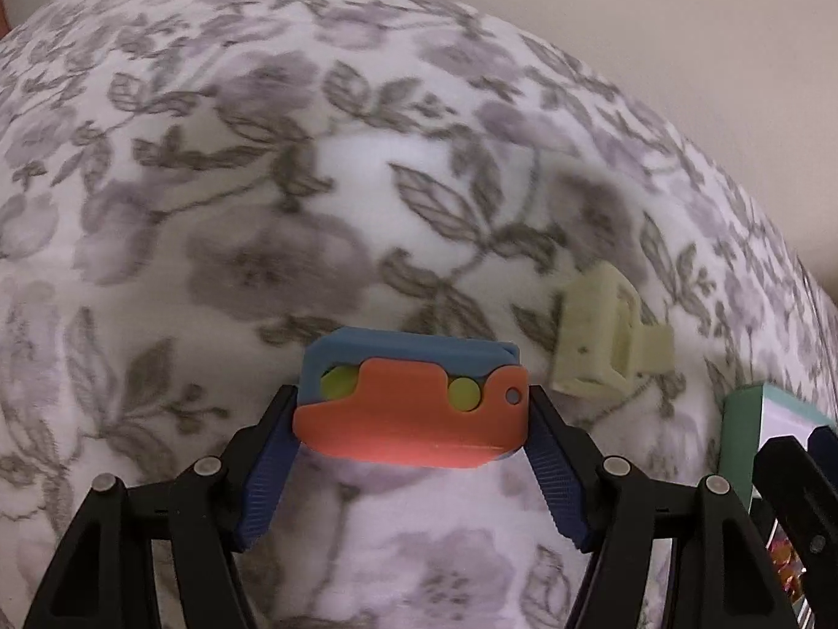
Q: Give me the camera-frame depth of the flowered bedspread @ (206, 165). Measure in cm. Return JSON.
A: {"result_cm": 15.7}
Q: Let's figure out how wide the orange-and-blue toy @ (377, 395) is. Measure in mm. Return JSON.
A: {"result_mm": 41}
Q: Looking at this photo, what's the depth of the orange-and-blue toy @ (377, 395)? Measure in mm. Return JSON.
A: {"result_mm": 105}
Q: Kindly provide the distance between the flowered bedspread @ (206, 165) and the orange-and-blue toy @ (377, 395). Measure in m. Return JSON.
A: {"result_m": 0.138}
